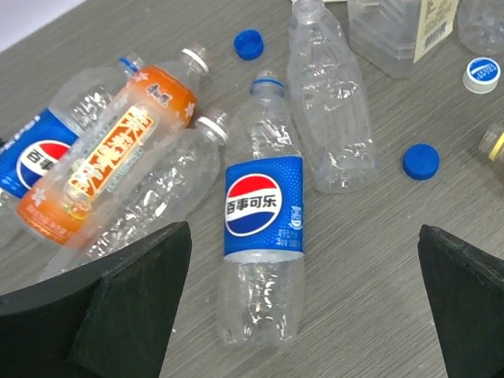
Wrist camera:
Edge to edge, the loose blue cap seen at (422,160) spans 3.3 cm.
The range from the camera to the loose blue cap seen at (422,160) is 33.3 cm.
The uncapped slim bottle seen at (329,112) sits 31.7 cm from the camera.
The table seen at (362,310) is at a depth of 30.9 cm.
